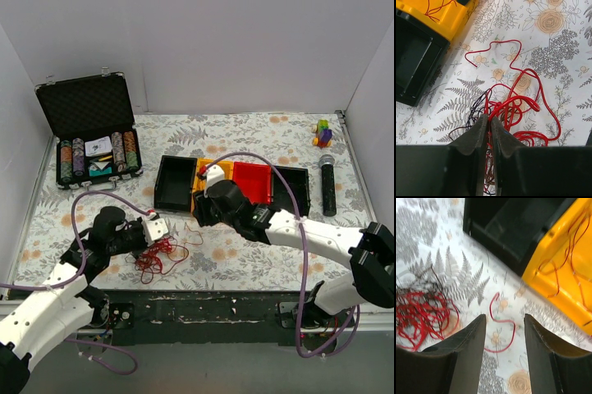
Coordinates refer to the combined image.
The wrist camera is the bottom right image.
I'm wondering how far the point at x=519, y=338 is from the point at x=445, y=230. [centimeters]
23.0 centimeters
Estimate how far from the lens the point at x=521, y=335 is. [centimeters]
26.0 centimeters
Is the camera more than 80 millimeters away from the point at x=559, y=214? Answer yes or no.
yes
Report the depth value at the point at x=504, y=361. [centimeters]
26.2 centimeters
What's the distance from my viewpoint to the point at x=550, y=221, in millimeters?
186 millimeters
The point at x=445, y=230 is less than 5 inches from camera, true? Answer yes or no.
no
